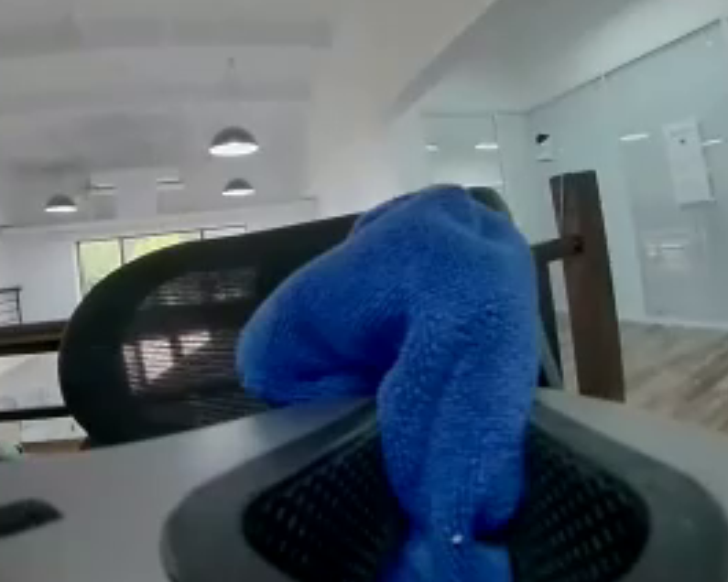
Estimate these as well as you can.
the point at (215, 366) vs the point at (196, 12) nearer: The point at (215, 366)
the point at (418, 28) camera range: 228 centimeters
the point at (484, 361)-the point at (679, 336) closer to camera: The point at (484, 361)
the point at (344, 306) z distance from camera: 11 centimeters
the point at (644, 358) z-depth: 259 centimeters
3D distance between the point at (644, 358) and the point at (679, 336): 51 centimeters
